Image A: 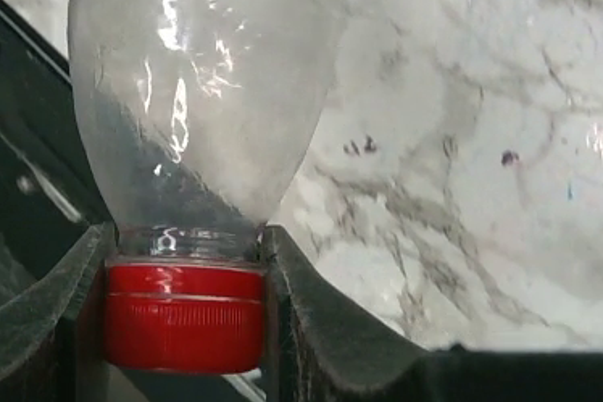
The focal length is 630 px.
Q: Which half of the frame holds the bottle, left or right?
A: Left.
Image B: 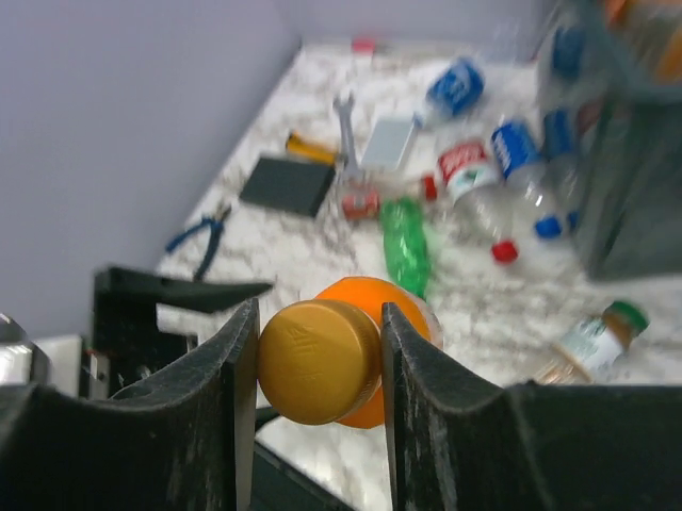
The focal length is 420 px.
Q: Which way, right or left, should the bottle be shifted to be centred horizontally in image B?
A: Left.
